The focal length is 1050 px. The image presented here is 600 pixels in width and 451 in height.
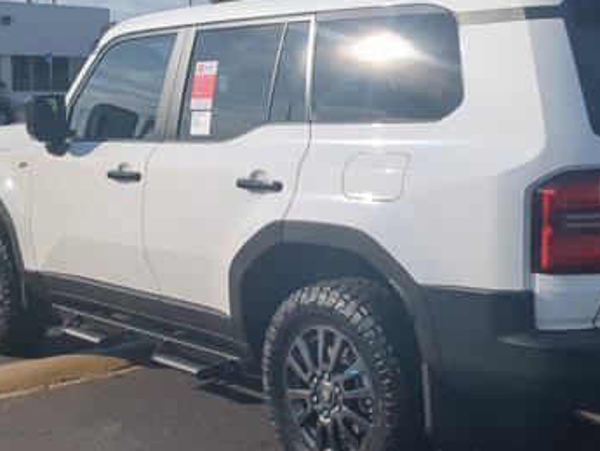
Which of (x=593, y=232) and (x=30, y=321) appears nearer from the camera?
(x=593, y=232)

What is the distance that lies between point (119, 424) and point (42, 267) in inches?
41.1

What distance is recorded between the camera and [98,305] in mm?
5261

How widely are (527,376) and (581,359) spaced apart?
180 millimetres

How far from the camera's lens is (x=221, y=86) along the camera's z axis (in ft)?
14.9

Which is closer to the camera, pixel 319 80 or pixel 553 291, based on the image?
pixel 553 291

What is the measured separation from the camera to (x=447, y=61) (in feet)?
11.9

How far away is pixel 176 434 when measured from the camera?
4.74 m

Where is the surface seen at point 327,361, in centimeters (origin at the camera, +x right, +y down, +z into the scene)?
(11, 51, 395)

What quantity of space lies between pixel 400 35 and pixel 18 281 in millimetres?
2864

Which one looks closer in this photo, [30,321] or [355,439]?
[355,439]

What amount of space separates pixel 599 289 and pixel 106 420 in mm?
2602

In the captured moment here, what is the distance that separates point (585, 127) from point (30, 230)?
325cm

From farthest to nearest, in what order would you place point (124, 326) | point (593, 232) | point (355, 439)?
point (124, 326), point (355, 439), point (593, 232)

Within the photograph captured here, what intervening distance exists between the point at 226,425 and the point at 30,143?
1890mm

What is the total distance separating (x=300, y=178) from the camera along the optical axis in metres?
3.97

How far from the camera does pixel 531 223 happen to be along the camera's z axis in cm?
326

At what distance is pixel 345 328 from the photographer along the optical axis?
12.4 ft

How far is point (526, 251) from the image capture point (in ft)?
10.8

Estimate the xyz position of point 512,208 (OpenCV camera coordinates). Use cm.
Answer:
(67, -5, 328)

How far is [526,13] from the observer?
11.3ft

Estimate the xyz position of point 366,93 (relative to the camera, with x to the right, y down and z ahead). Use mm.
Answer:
(248, -495, 3907)

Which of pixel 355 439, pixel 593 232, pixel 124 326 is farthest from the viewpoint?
pixel 124 326
